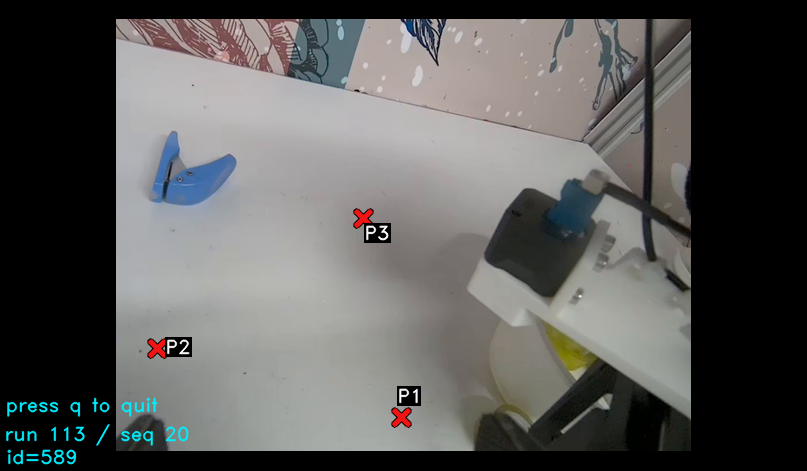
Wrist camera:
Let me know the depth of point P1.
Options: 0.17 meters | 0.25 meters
0.25 meters
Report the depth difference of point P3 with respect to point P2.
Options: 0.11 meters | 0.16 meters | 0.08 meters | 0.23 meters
0.16 meters
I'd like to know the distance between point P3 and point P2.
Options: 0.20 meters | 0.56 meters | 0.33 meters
0.20 meters
